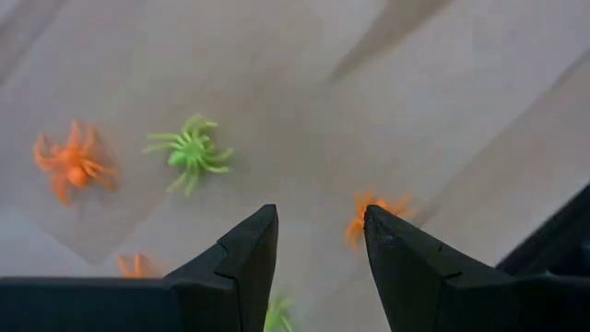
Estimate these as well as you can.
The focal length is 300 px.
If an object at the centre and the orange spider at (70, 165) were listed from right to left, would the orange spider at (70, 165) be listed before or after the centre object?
After.

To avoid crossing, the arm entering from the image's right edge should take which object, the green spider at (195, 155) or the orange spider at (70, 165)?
The green spider.

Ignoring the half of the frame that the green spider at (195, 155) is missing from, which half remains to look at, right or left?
Left.

